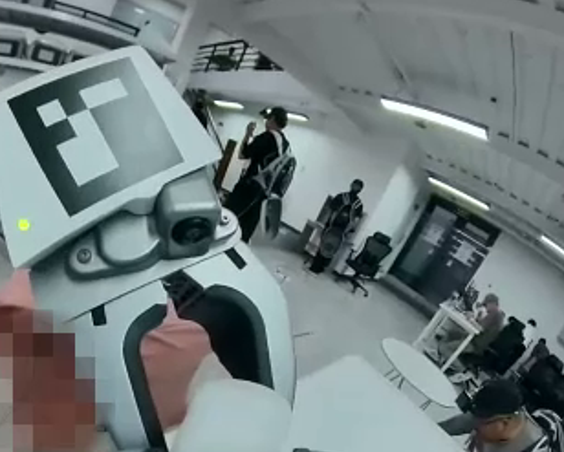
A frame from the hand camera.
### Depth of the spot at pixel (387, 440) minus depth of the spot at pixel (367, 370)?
-0.27 metres

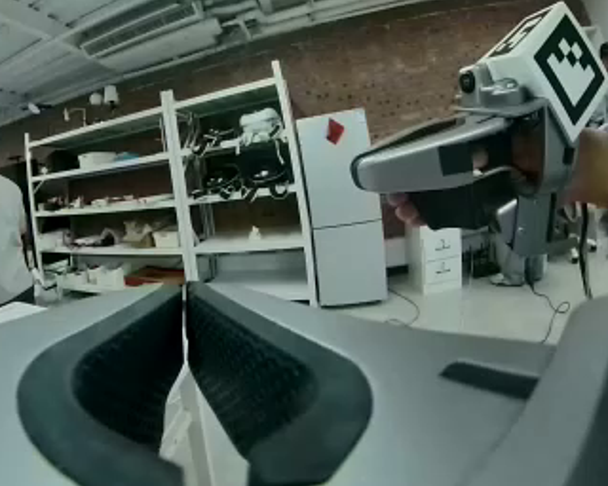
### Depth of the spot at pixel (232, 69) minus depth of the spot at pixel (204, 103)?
0.57 metres

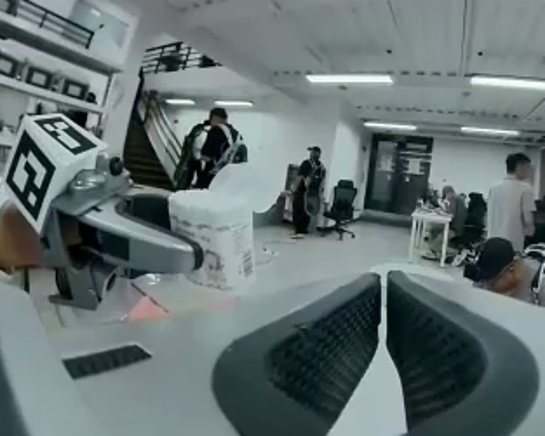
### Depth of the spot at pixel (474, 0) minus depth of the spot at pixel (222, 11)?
-1.46 metres

